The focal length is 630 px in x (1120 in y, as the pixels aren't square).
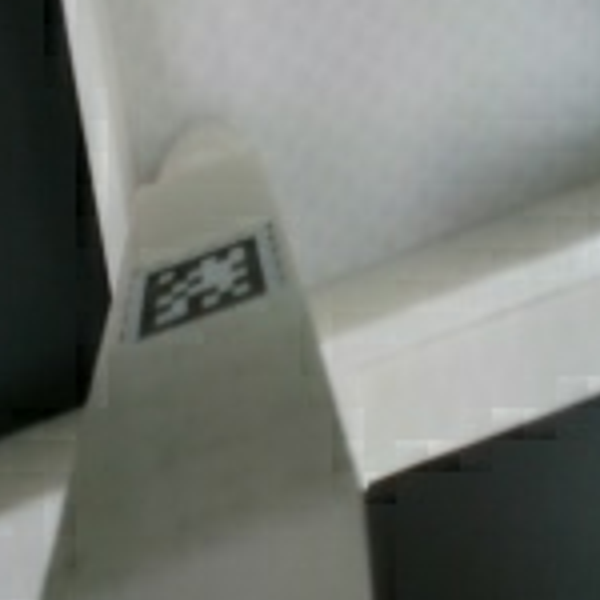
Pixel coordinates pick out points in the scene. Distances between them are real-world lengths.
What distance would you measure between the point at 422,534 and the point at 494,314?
0.061 metres

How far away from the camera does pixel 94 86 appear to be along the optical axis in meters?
0.148

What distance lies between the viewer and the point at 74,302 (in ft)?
0.609

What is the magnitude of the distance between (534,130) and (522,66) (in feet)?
0.039

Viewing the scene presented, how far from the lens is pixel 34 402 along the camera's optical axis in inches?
7.45

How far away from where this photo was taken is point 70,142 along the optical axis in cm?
17.7

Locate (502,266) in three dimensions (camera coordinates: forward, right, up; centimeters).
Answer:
(17.6, 5.5, 0.5)

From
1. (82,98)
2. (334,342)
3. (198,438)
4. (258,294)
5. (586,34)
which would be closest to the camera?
(198,438)

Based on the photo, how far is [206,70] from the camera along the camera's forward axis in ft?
0.581

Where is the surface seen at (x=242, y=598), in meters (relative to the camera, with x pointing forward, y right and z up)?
(0.068, -0.006, -0.018)

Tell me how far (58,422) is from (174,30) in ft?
0.248

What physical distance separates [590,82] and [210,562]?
0.169 m

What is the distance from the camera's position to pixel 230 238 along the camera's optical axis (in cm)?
12.2

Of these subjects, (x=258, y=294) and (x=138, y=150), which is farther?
(x=138, y=150)

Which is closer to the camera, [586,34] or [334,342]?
[334,342]

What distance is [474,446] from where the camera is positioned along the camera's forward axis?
214 millimetres

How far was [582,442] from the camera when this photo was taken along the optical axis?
0.722ft

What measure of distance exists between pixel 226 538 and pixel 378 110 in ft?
0.434

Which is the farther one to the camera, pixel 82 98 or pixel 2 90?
pixel 2 90

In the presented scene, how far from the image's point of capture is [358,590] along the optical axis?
6.9 cm

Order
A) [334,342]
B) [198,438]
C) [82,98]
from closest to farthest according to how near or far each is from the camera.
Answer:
[198,438] → [82,98] → [334,342]

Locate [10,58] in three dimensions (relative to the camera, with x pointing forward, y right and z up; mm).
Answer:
(171, -79, 37)
